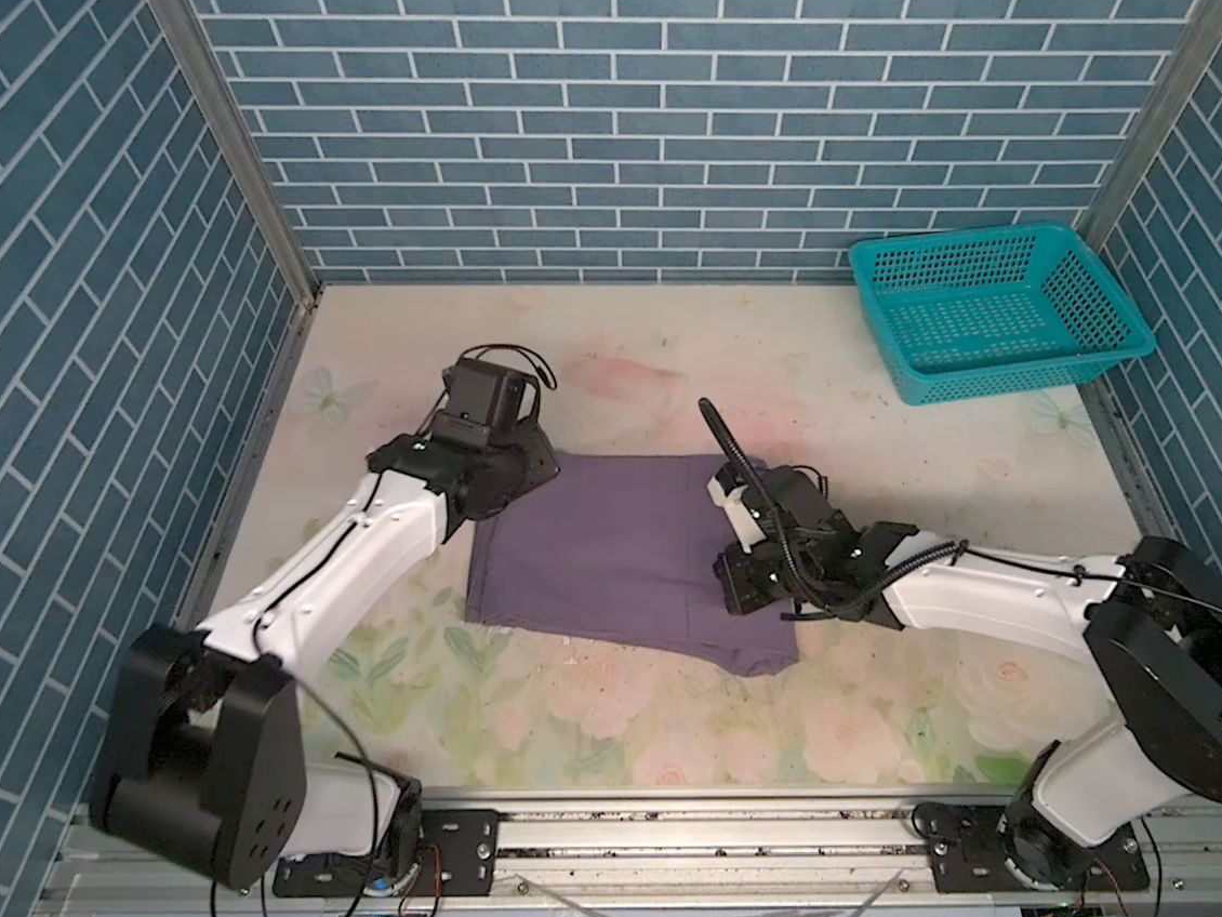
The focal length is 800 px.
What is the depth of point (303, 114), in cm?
104.0
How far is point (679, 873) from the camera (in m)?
0.746
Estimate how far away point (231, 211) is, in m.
1.075
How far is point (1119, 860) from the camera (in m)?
0.746
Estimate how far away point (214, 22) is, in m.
0.939
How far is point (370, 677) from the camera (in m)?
0.862
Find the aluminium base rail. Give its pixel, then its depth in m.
(837, 859), 0.765 m
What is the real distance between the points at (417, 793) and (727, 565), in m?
0.341
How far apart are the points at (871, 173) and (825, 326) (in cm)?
22.9
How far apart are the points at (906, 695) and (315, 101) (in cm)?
100.3
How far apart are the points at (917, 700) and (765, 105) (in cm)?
72.7
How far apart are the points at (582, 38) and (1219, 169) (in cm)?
77.0
